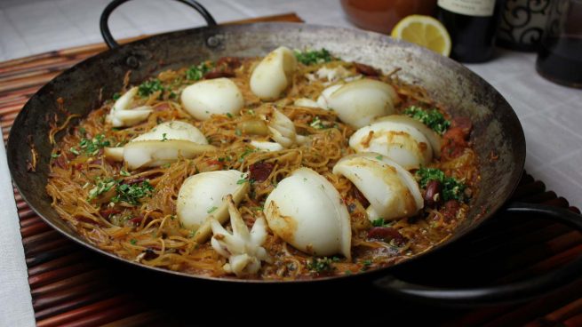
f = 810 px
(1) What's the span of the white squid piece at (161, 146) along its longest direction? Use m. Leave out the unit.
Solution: 0.075
